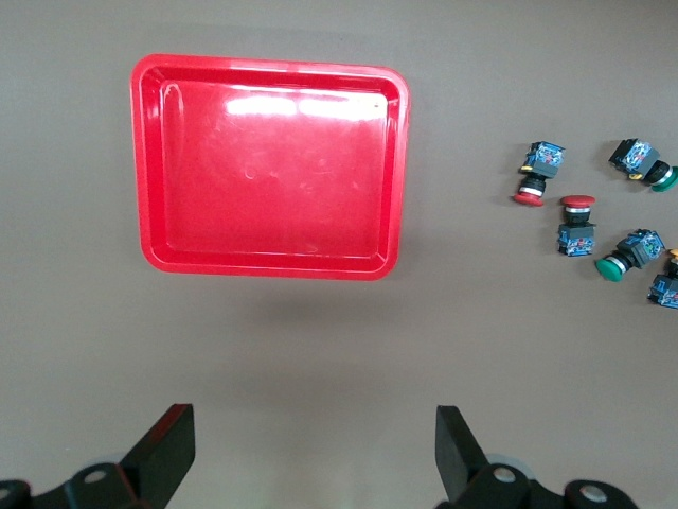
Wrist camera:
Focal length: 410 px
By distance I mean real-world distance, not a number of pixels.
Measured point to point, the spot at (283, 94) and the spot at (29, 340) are twenty inches apart.
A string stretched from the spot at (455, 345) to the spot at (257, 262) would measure twelve inches.
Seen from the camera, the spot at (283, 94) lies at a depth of twenty inches.
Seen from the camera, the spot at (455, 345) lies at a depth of twenty-four inches.
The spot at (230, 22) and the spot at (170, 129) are six inches apart.
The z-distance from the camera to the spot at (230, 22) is nineteen inches.
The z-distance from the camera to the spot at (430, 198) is twenty-two inches.
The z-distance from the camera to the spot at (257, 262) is twenty-one inches.
